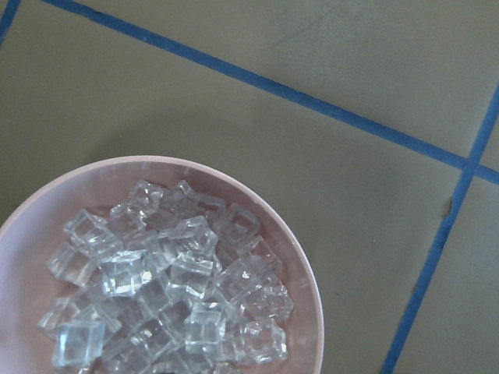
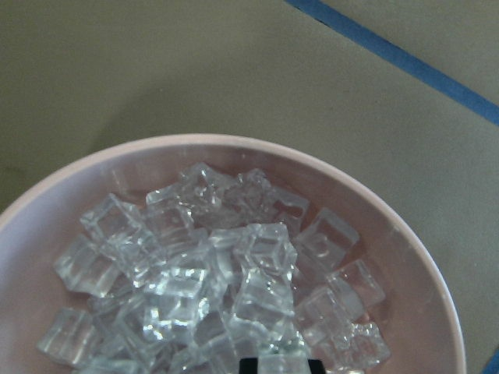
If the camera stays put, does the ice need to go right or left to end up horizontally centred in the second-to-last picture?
Right
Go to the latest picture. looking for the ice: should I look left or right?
Left
